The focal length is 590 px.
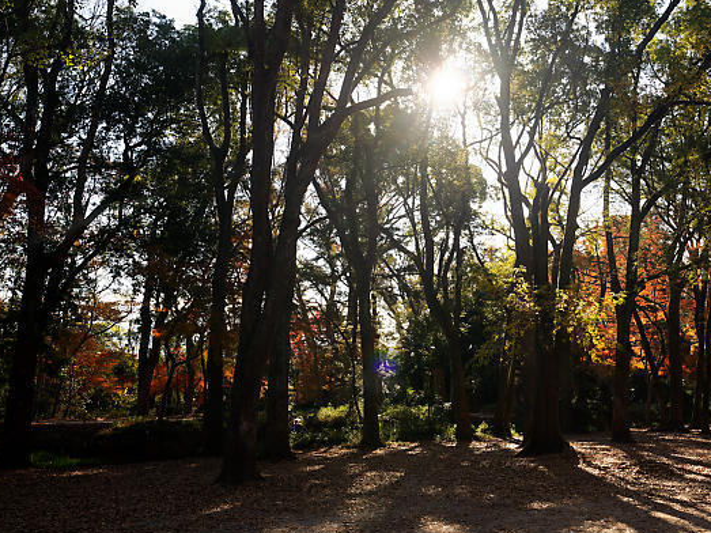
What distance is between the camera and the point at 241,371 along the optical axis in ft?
35.7

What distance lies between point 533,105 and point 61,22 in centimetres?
1155

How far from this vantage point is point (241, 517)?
8.41 m

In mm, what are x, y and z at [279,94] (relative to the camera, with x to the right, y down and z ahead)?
(-2042, -4711, 16181)

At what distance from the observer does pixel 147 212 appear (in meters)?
17.8

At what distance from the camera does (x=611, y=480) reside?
10.7 meters

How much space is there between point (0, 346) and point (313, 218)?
11.2m

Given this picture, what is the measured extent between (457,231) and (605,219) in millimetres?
5064

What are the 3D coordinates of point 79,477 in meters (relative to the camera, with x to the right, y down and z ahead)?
(-5.66, 4.36, 13.14)

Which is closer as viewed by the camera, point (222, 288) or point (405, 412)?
point (222, 288)

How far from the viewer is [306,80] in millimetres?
13630

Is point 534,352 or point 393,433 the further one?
point 393,433

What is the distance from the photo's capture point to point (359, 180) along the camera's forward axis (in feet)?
70.0

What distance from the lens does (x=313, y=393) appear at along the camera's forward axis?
93.4 feet

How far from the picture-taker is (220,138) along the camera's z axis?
18976mm

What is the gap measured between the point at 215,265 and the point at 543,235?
9.10m

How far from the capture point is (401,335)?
34036 millimetres

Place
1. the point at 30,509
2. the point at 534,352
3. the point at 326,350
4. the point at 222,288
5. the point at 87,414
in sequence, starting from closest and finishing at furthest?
the point at 30,509, the point at 534,352, the point at 222,288, the point at 326,350, the point at 87,414

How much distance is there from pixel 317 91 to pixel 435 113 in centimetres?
720

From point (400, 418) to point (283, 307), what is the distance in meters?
10.6

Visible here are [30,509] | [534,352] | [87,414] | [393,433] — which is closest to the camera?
[30,509]

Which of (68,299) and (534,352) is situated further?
(68,299)

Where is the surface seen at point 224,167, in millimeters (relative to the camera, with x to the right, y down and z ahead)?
(-3845, -2968, 17985)
